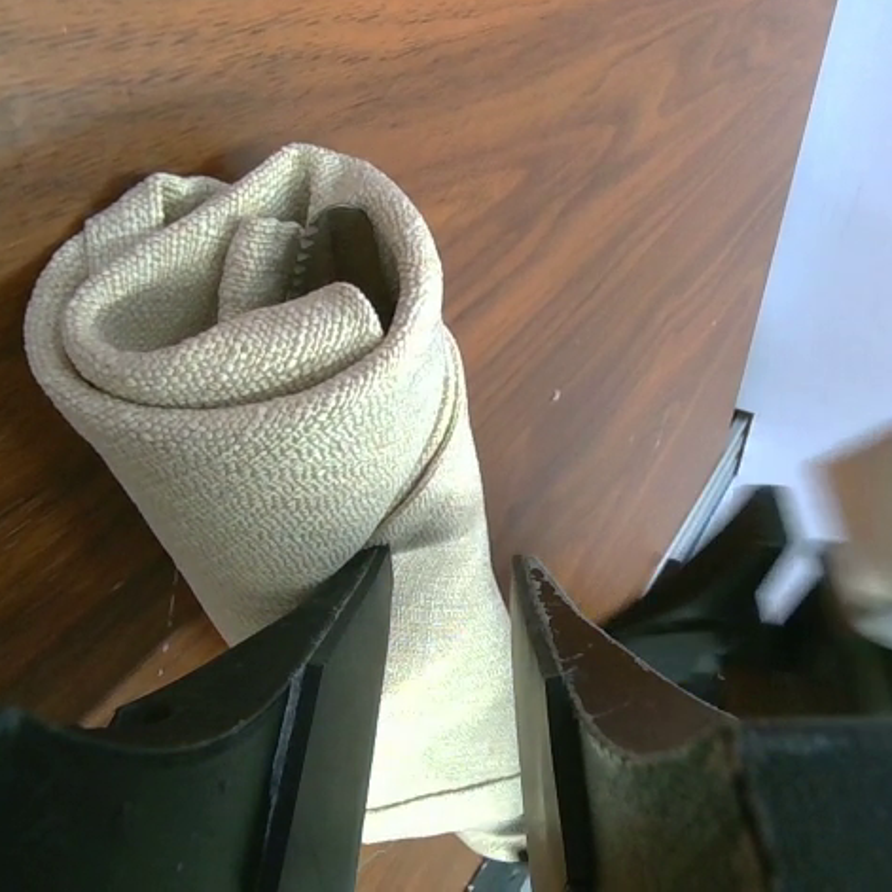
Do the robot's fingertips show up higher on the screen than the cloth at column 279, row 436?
no

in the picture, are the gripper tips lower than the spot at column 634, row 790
no

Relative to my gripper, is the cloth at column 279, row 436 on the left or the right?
left

